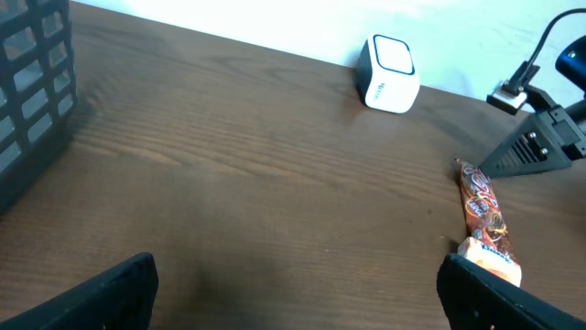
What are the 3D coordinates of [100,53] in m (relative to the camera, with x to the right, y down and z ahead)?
(-0.271, -0.156, 0.409)

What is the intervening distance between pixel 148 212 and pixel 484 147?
1.754 ft

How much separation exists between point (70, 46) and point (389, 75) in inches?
16.19

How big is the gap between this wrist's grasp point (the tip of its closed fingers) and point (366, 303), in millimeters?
185

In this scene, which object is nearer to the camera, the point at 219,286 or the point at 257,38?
the point at 219,286

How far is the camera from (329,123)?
437 mm

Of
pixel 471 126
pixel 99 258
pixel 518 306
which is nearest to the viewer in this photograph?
pixel 518 306

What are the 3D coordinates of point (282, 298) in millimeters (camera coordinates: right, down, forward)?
(-10, 104, 233)

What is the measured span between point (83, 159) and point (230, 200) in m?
0.141

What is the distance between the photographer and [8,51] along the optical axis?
0.570ft

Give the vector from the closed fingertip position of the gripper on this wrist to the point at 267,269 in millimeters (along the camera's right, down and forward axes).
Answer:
(-22, 52, 153)

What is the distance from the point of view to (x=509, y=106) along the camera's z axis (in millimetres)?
385

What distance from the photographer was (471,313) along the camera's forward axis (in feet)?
0.261

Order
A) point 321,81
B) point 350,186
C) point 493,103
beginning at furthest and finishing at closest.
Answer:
point 321,81
point 493,103
point 350,186

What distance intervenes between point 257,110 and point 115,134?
176 mm

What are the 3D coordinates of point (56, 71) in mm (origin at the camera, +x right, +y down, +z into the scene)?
(-180, -71, 221)

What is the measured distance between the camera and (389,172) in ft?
1.282

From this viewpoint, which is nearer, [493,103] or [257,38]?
[493,103]

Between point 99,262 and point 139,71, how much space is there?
0.282 m

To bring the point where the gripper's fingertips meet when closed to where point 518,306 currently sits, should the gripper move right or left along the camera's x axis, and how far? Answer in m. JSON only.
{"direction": "right", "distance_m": 0.048}

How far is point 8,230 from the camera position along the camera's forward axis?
0.704ft

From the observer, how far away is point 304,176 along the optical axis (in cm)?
34.1

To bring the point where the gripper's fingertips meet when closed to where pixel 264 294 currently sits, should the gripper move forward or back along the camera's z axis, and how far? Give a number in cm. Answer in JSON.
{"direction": "forward", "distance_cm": 13.7}

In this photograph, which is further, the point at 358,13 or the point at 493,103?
the point at 358,13

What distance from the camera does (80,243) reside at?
222 millimetres

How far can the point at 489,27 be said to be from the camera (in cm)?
58.0

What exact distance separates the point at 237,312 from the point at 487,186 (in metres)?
0.346
